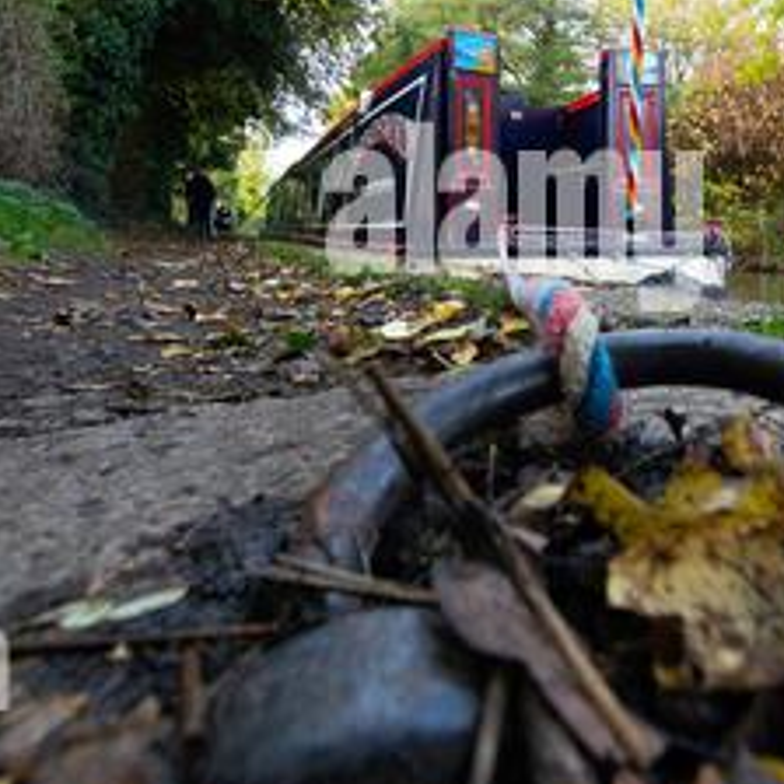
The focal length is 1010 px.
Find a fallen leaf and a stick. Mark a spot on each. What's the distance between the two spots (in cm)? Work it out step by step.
Fallen leaf: at (761, 558), depth ≈ 22.1 cm
Stick: at (512, 568), depth ≈ 21.3 cm
Gap across the image ≈ 5.4 cm
Depth gap = 22.1 − 21.3 = 0.8 cm
Total distance = √(gap across the image² + depth gap²) = √(5.4² + 0.8²) = 5.5 cm
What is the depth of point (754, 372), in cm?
28.9
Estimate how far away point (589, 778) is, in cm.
17.9
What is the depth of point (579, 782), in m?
0.178
